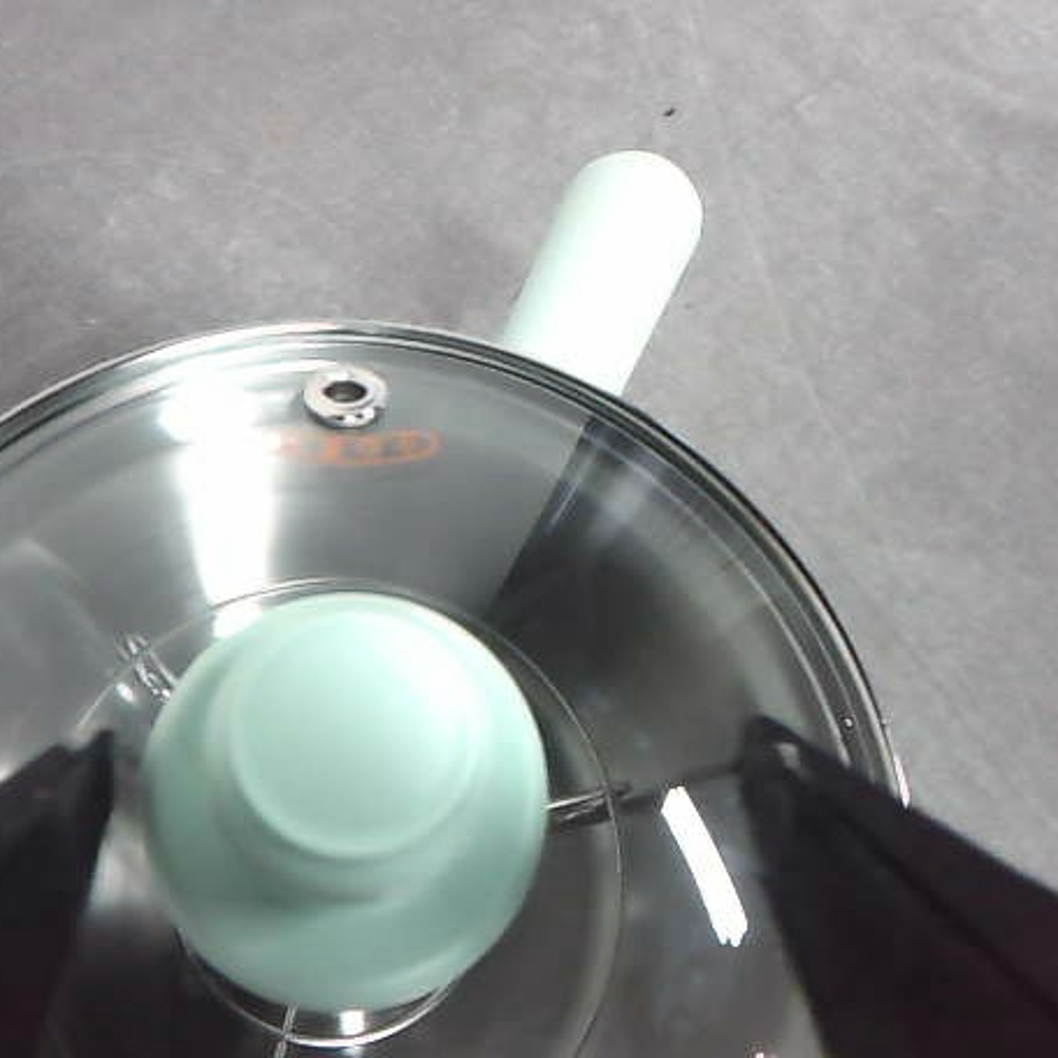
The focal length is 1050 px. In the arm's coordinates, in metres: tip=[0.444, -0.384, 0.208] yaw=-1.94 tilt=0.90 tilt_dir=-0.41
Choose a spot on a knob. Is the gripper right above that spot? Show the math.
Knob: at (346, 794)
Spot straight below the gripper: (436, 755)
Offset right in the picture ≈ -0.010 m
Offset up in the picture ≈ -0.008 m
Picture right, in the arm's axes = (cos(yaw), sin(yaw)) = (cos(-1.94), sin(-1.94)) = (-0.361, -0.933)
Picture up, in the arm's axes = (-sin(yaw), cos(yaw)) = (0.933, -0.361)
Move = offset right × picture right + offset up × picture up = -0.010 × (-0.361, -0.933) + (-0.008) × (0.933, -0.361) = (-0.004, 0.012) m
New position = tip + move = (0.444, -0.384) + (-0.004, 0.012) = (0.440, -0.372) m
Distance to move = √((-0.004)² + 0.012²) = 0.013 m
Lined up (within 0.02 m)? 0.013 < 0.02, so yes
